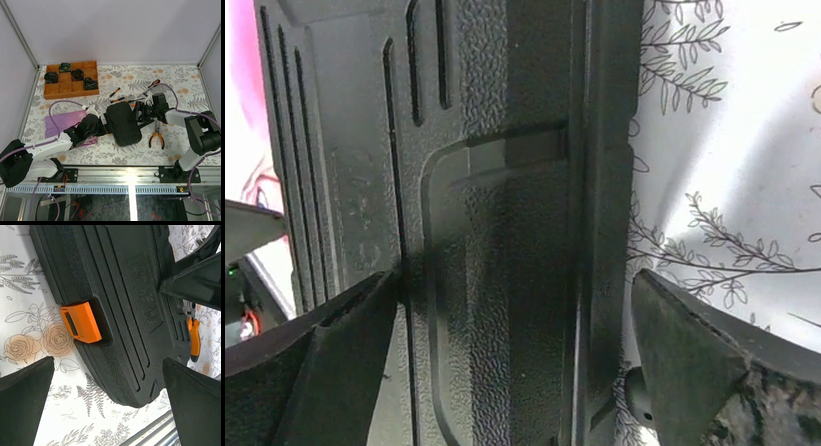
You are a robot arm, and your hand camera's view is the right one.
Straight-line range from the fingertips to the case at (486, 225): 1.7 inches.
